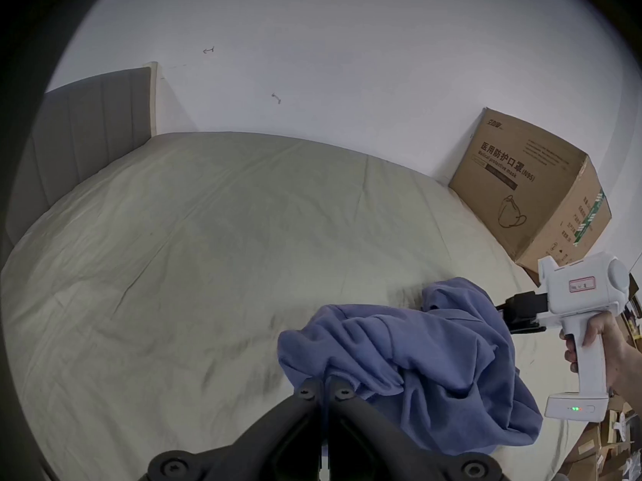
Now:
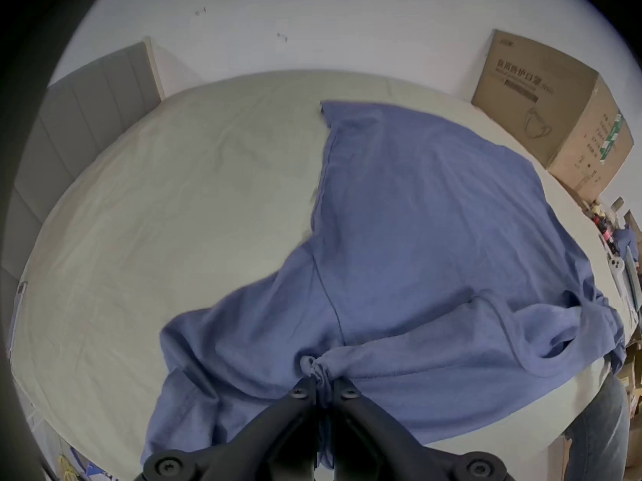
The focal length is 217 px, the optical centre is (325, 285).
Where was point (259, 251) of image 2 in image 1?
[186, 410]
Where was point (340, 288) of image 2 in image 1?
hidden
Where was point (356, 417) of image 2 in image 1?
on the gripper
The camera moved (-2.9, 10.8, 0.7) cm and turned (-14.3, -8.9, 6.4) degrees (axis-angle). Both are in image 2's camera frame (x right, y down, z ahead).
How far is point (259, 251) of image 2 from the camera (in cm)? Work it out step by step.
Same point in image 1: (186, 410)
Lens distortion: too large to triangulate
Estimated depth ~ 17.6 cm
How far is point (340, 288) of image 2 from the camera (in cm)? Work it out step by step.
Same point in image 1: hidden, so can't triangulate
Estimated depth ~ 15.4 cm
